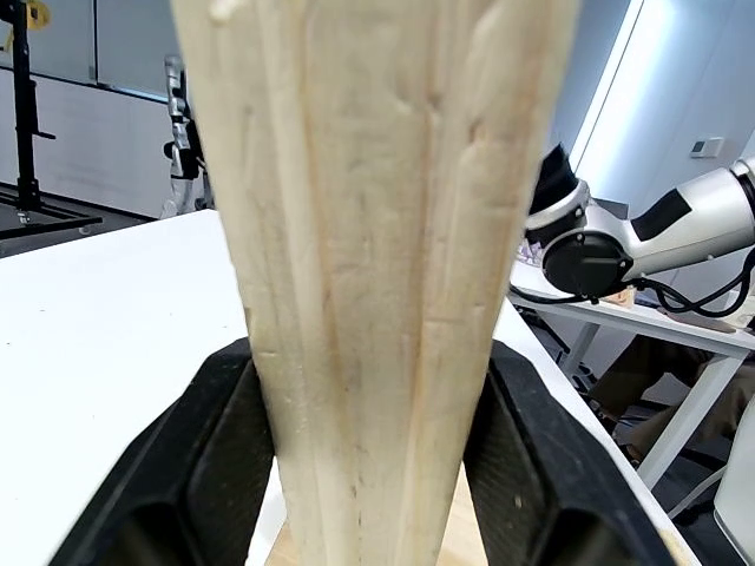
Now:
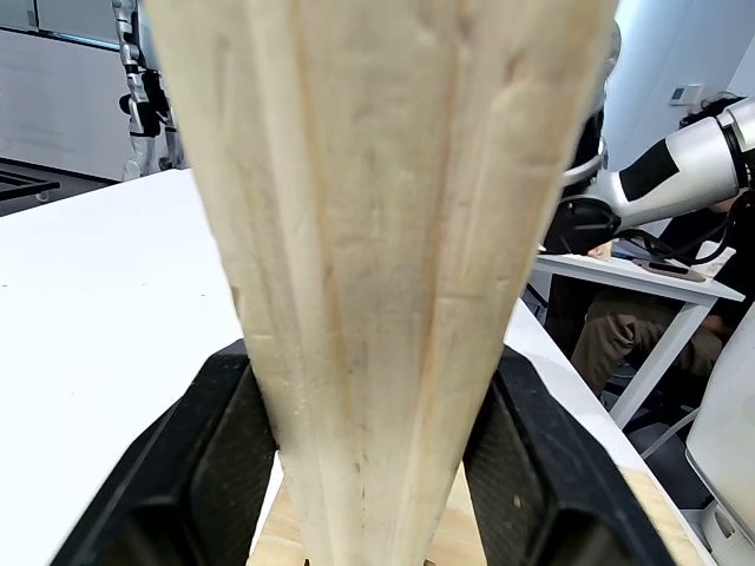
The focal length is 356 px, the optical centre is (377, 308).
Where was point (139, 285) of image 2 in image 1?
[165, 315]
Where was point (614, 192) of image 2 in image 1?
[626, 235]
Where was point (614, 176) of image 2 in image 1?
[626, 222]
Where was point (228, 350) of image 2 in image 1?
on the gripper
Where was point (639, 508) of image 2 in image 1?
on the gripper
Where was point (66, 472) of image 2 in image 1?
hidden
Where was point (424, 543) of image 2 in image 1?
out of view
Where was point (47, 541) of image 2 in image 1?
out of view
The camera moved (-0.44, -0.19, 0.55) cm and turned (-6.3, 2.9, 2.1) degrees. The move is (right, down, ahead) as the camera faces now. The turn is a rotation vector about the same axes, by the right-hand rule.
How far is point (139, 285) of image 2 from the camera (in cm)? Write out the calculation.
Match in image 1: (165, 315)
Lens distortion: small
Corrected for the turn = (165, 315) rotated by (6.3, -2.9, -2.1) degrees = (139, 284)
Shift in y = 284 - 285 = -1 px, too small to triangulate
Depth by eye ~ 33.4 cm
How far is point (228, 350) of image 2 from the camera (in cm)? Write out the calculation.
Match in image 1: it moves with the camera, so can't triangulate
Depth by eye ~ 7.4 cm
